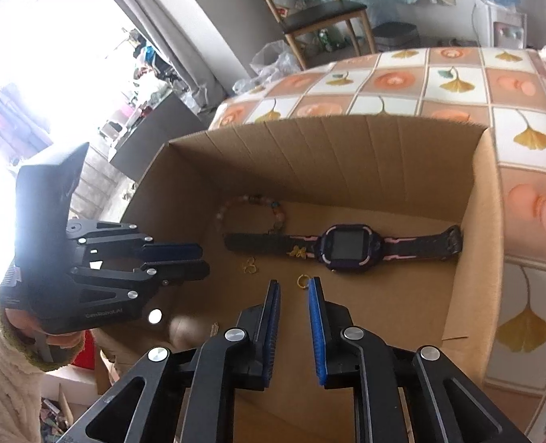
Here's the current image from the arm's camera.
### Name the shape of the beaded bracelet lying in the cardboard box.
Roughly a ring

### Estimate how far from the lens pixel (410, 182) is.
6.4 inches.

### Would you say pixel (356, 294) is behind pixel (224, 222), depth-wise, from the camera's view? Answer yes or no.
No.

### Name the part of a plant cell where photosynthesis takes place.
The chloroplast

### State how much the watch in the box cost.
Can't tell from the photo

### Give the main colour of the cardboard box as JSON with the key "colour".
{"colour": "brown"}

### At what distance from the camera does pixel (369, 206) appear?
8.4 inches.

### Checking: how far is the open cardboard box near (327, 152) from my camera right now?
7.1 inches.

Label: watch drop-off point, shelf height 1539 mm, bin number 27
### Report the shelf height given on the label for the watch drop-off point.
1539 mm

